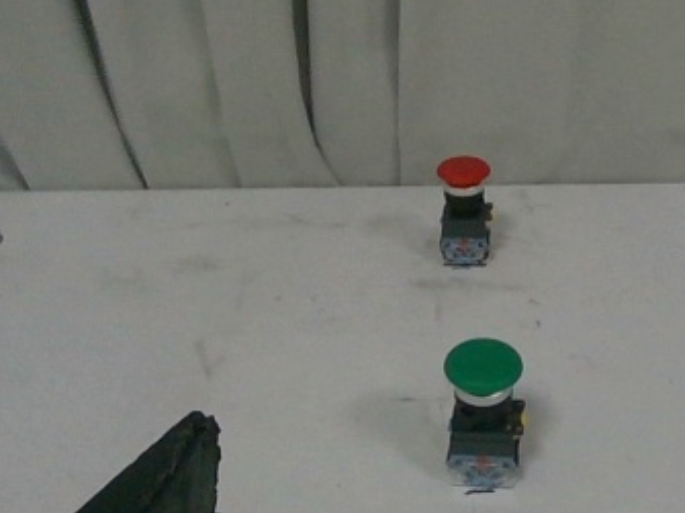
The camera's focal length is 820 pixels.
Is the green button at a distance of less than 180 millimeters from the tips of the gripper fingers?
a: Yes b: No

b: No

